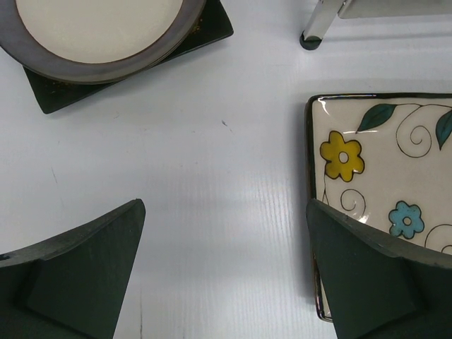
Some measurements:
Rotate the picture 90 degrees clockwise: which edge, bottom or top, is the flowered plate at (380, 147) now closer to?
bottom
Would the flowered plate at (380, 147) appear on the left or right if this photo were shown mirrored?
left
